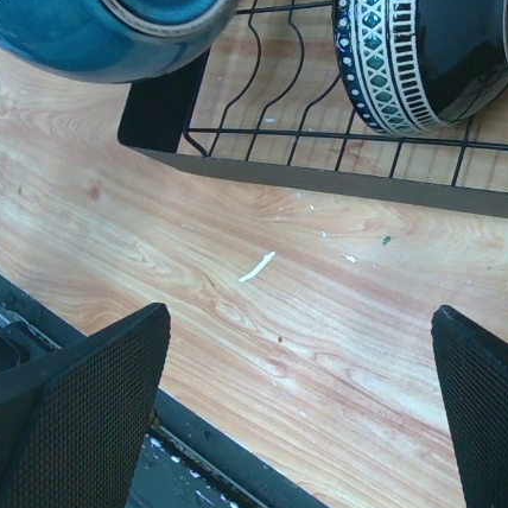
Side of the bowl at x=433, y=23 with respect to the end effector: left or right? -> The bowl at x=433, y=23? right.
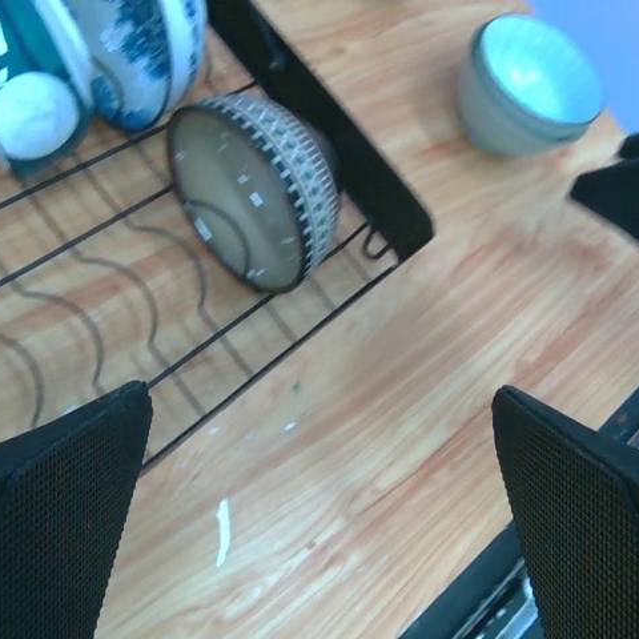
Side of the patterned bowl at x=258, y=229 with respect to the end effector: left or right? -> The patterned bowl at x=258, y=229? left.
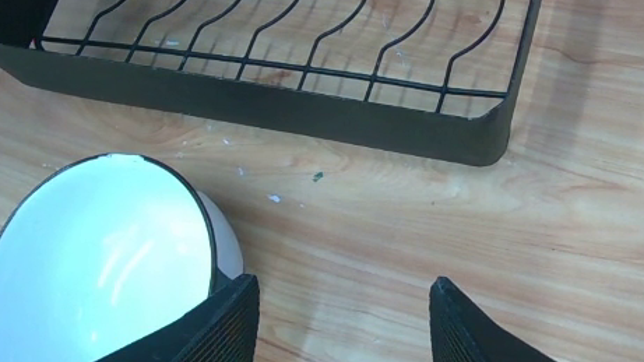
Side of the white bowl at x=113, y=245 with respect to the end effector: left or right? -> The white bowl at x=113, y=245? left.
